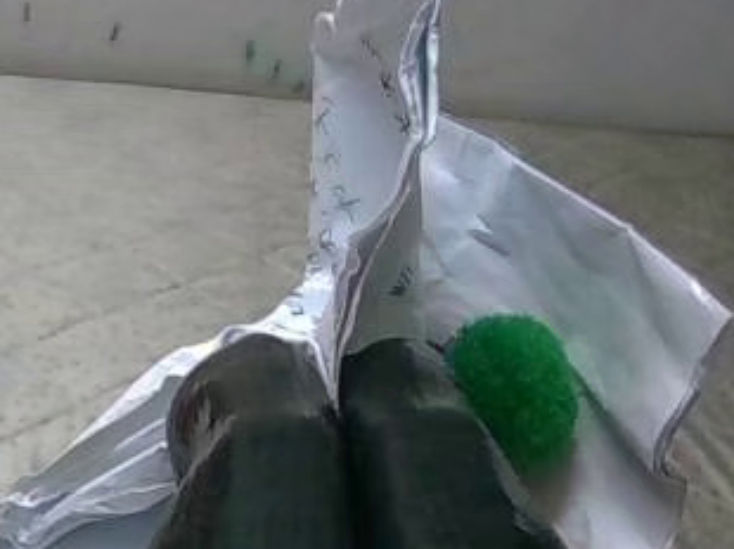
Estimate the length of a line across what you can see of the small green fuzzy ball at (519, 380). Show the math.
Actual span ~ 2.0 cm
Edge pixels: (482, 318), (564, 454)
Apparent span = sqrt((564 - 482)**2 + (454 - 318)**2) = 159 px
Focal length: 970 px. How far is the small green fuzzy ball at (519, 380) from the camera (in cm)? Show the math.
Depth = focal length * actual span / apparent span = 970 * 2.0 / 159 = 12.2 cm
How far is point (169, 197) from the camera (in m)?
1.054
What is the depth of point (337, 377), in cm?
9.6
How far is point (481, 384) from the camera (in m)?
0.118
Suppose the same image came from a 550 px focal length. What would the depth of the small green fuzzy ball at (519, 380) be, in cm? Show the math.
Depth = focal length * actual span / apparent span = 550 * 2.0 / 159 = 6.9 cm
